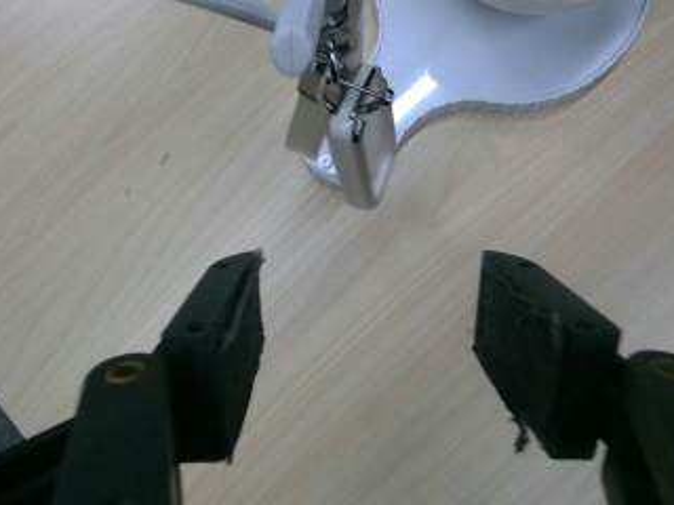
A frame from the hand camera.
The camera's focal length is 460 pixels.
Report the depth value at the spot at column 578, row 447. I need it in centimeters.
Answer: roughly 7.4 cm
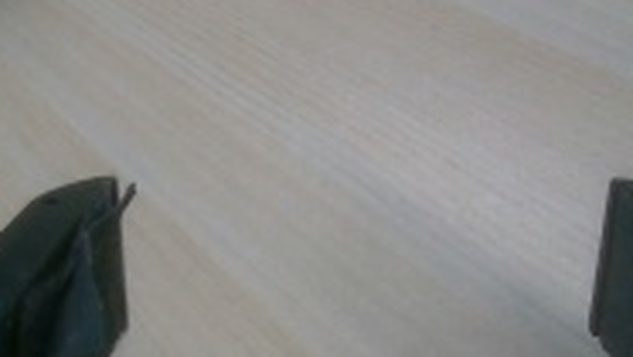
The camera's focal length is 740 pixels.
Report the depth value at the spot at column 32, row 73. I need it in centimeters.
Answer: roughly 22.4 cm
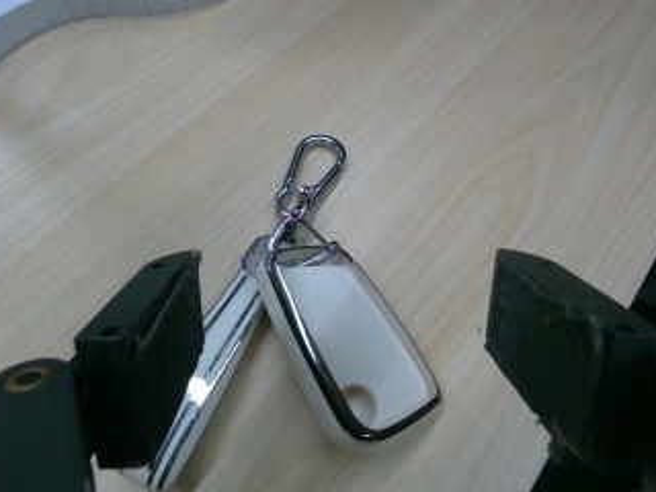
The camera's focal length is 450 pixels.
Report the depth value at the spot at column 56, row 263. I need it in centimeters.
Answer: roughly 16.7 cm
